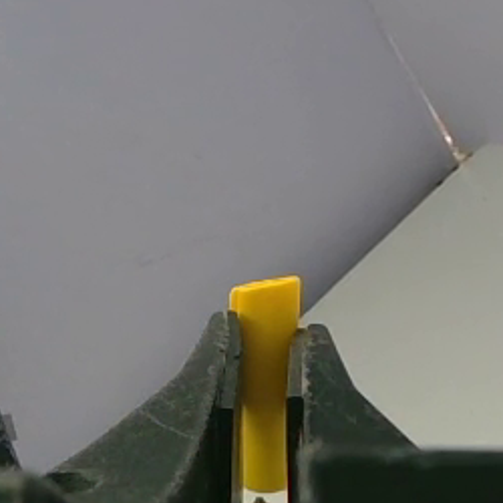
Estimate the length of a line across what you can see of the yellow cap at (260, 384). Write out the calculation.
Real size ≈ 3.9 cm
Endpoints: (254, 489), (266, 280)
Apparent size = sqrt((266 - 254)^2 + (489 - 280)^2) = 209 px
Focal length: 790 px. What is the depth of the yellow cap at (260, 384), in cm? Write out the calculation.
Depth = focal length * real size / apparent size = 790 * 3.9 / 209 = 14.7 cm
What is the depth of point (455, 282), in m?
0.74
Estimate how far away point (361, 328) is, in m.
0.76
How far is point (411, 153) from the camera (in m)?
0.97
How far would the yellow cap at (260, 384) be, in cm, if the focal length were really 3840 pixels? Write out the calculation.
Depth = focal length * real size / apparent size = 3840 * 3.9 / 209 = 71.7 cm
